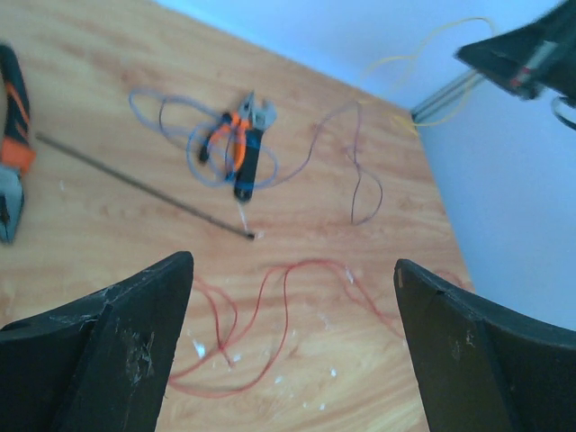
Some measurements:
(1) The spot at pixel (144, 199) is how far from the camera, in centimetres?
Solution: 37.7 centimetres or so.
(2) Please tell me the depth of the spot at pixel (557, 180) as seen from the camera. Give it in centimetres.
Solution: Maybe 70.4 centimetres.
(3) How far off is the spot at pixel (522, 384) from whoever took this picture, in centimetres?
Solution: Roughly 6.5 centimetres.
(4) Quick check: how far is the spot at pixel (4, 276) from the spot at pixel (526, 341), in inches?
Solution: Around 13.8 inches, point to point.
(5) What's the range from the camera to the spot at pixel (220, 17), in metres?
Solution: 0.570 metres or so.
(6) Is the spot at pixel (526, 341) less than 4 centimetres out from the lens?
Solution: No.
